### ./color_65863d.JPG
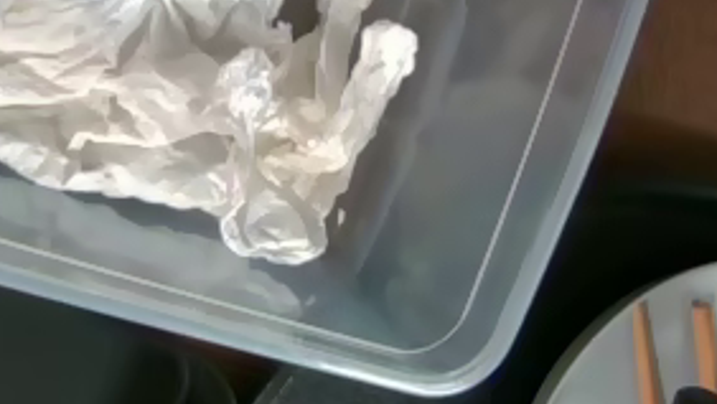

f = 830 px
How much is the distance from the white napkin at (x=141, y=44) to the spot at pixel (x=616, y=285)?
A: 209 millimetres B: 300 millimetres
A
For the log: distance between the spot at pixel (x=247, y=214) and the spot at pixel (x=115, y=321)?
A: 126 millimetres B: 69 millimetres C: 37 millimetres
B
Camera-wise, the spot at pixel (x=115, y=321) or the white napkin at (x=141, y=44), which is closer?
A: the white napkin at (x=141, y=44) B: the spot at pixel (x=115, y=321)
A
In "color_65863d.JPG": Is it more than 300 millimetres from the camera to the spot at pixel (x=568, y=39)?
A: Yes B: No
B
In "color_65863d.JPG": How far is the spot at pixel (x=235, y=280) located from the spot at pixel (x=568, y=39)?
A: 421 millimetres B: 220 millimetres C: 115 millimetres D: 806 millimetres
C
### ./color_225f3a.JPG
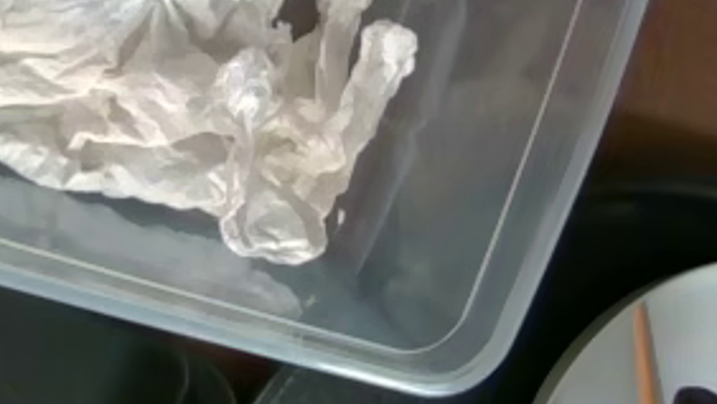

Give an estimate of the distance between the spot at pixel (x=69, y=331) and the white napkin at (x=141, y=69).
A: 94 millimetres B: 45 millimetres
A
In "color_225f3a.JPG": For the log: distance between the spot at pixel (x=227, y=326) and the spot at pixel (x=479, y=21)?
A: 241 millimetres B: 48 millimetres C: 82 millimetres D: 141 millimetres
D
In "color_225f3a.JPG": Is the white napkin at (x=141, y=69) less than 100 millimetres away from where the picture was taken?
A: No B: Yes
A
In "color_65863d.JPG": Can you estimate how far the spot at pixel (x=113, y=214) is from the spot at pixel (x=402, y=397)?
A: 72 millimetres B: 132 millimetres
B
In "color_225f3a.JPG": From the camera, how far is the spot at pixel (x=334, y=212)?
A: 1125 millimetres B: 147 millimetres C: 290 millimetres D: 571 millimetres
C
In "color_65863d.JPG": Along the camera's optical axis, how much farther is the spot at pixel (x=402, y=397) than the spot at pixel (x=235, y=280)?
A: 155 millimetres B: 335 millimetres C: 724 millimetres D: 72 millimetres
D
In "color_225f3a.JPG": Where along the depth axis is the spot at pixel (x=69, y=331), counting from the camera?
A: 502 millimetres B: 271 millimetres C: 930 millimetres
B
